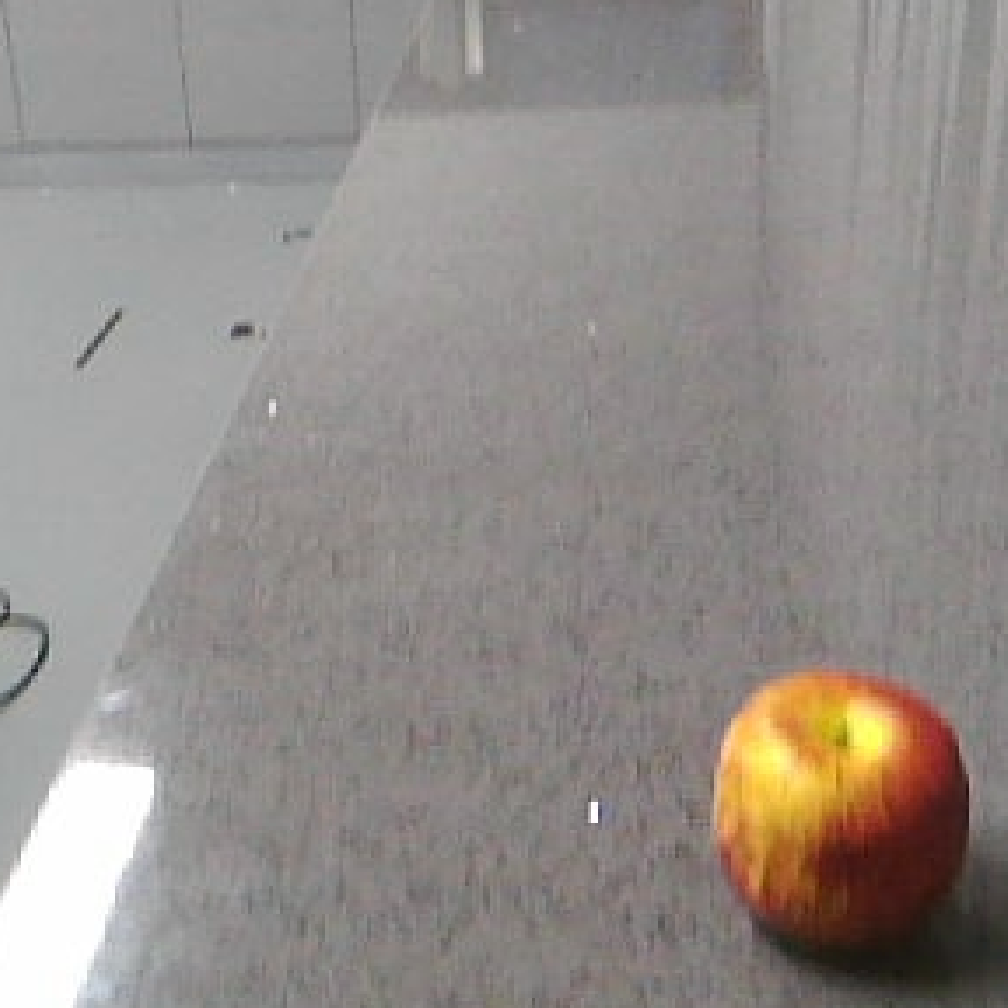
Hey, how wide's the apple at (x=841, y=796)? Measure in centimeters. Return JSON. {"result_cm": 6.9}
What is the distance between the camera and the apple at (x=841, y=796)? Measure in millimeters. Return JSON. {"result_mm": 471}
